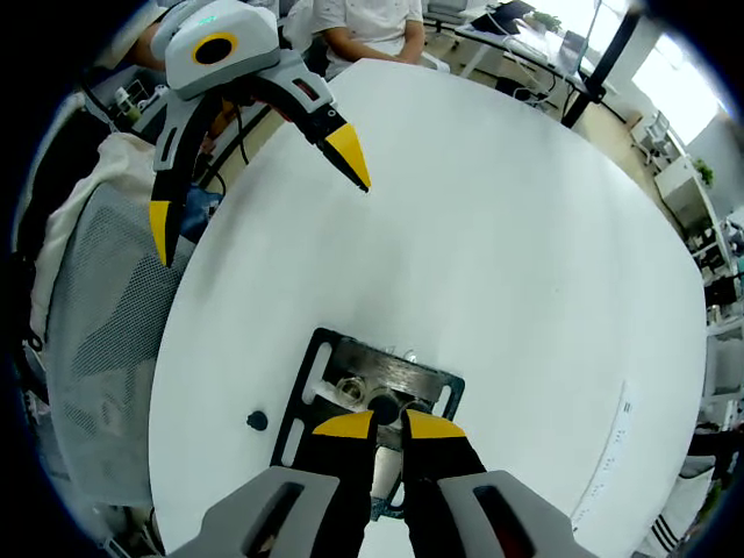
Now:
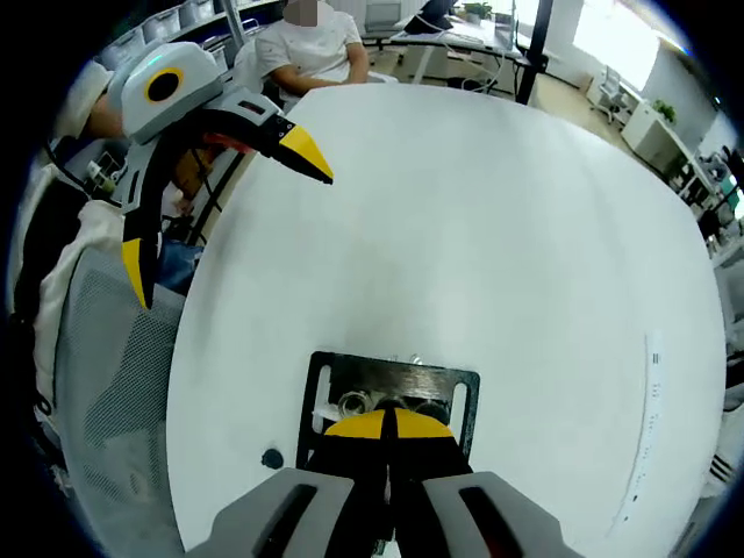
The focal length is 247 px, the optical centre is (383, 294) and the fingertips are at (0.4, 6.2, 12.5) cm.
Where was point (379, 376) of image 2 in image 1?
[376, 367]
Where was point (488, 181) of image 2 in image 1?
[516, 198]
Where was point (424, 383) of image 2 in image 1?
[416, 381]
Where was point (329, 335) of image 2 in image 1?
[333, 315]
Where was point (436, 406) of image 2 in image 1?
[423, 405]
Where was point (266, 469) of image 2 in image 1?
[250, 429]
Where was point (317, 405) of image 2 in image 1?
[311, 379]
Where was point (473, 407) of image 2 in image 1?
[453, 409]
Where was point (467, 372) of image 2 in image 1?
[455, 377]
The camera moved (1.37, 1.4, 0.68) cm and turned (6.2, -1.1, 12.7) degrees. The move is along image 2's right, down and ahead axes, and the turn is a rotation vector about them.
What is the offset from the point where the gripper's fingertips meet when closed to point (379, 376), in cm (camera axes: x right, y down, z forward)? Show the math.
Match in image 1: (376, 367)
Lens distortion: small
With the camera's turn undone = (376, 367) rotated by (-6.2, 1.1, -12.7) degrees = (400, 396)
Shift in x = 400 - 379 = 21 px
Pixels from centre = 400 - 383 = 17 px
Depth = (focal length × move right - pixels from centre × move ahead) / shift = (247 × 1.37 - 17 × 0.68) / 21 = (338.39 - 11.56) / 21 = 326.83 / 21 = 15.6 cm
Right of the camera ≈ -0.3 cm
Down from the camera ≈ 5.3 cm
From the fingertips = (right, down, depth) - fingertips = (-0.3, 5.3, 15.6) - (0.4, 6.2, 12.5) = (-0.7, -0.9, 3.1) cm
Between the fingers? no
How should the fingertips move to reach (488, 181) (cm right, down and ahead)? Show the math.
Match in image 1: (516, 198)
Lens distortion: too large to triangulate
Estimated depth ≈ 25.4 cm
Right of the camera ≈ 12.6 cm
Down from the camera ≈ -13.5 cm
From the fingertips = (right, down, depth) - fingertips = (12.6, -13.5, 25.4) - (0.4, 6.2, 12.5) = (12.2, -19.7, 12.9) cm
Between the fingers? no
